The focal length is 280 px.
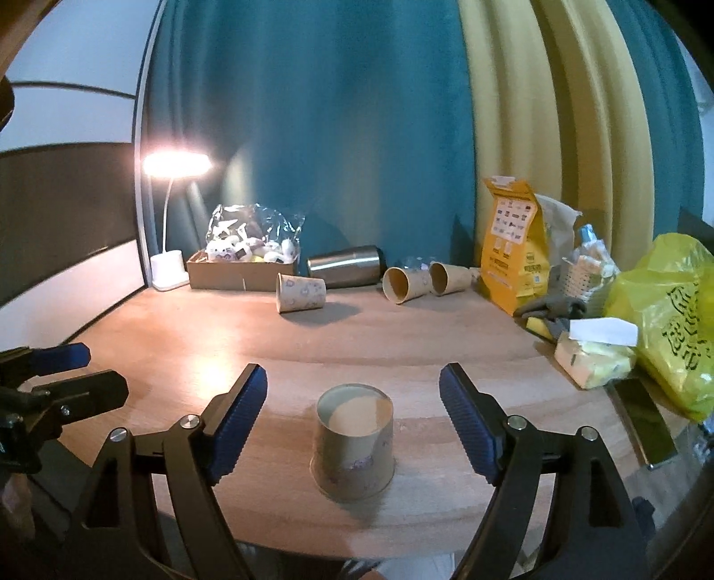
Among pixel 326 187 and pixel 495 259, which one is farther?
pixel 326 187

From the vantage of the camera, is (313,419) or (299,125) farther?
(299,125)

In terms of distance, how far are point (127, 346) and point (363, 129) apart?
0.635 metres

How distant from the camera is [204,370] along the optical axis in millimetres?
311

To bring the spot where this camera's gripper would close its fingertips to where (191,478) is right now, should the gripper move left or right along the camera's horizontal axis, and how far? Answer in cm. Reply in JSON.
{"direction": "left", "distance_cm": 4.2}

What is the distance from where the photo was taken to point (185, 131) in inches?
19.02

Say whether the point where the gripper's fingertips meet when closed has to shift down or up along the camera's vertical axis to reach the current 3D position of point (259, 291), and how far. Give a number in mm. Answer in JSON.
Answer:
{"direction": "up", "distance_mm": 39}

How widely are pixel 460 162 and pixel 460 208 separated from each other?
0.116 m

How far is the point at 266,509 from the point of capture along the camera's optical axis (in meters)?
0.158

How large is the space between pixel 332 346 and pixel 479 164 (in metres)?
0.546

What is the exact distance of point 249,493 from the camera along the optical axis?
0.169 m

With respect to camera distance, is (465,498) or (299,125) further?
(299,125)

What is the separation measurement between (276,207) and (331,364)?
0.425 meters

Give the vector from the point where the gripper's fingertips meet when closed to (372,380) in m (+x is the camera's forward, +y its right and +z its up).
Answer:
(0.190, 0.021, -0.069)

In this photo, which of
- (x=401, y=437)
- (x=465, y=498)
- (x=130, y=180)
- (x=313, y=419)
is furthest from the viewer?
(x=130, y=180)

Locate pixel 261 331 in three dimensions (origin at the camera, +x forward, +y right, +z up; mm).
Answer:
(417, -148, -62)

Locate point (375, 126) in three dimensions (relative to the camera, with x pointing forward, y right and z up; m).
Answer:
(0.537, 0.046, 0.374)

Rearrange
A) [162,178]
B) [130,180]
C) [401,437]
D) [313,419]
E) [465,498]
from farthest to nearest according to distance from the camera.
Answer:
1. [162,178]
2. [130,180]
3. [313,419]
4. [401,437]
5. [465,498]

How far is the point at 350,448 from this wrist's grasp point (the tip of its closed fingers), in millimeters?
67

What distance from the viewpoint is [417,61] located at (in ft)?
1.519

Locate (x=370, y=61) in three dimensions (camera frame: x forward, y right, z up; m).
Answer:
(0.467, 0.036, 0.530)

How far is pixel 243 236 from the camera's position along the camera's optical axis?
0.572 meters

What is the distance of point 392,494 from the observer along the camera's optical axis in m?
0.177

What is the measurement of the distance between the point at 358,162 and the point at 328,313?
0.350 meters

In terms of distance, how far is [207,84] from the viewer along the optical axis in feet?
1.511

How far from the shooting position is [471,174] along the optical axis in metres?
0.587

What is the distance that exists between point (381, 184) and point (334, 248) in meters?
0.190
